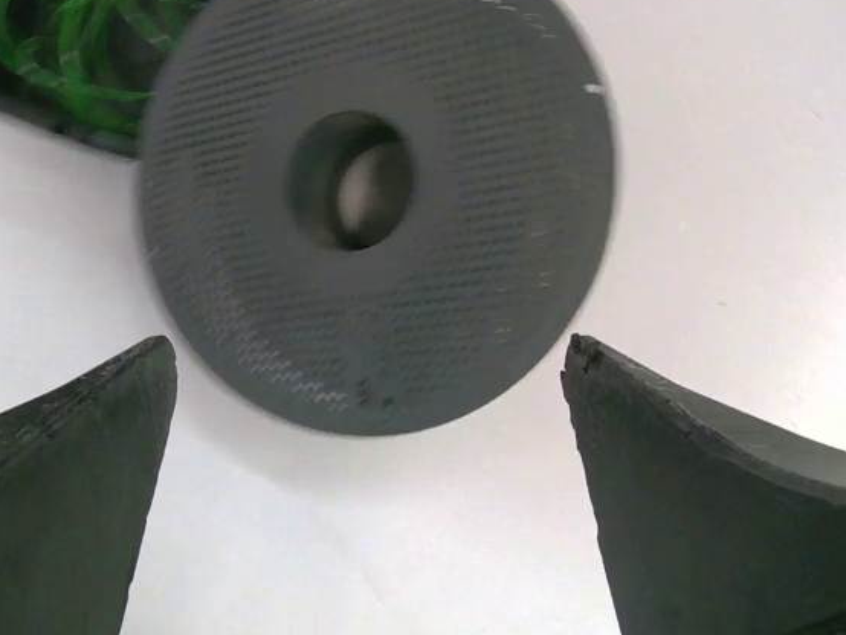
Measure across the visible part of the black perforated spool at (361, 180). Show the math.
Physical span ≈ 19.2 cm
Edge pixels: (142, 180), (611, 180)
Span in pixels = 611 - 142 = 469 px
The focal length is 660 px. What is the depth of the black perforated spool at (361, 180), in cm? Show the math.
Depth = focal length * physical span / span in pixels = 660 * 19.2 / 469 = 27.0 cm
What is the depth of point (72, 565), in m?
0.10
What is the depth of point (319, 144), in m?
0.27
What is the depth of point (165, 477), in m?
0.36
